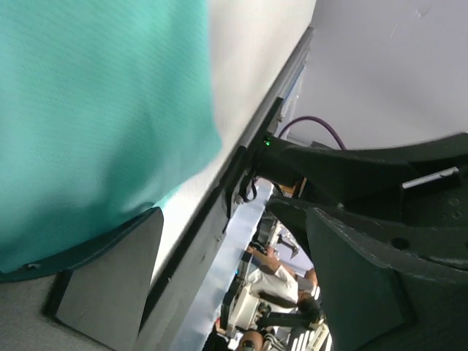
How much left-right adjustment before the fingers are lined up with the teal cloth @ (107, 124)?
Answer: left: 4.1 cm
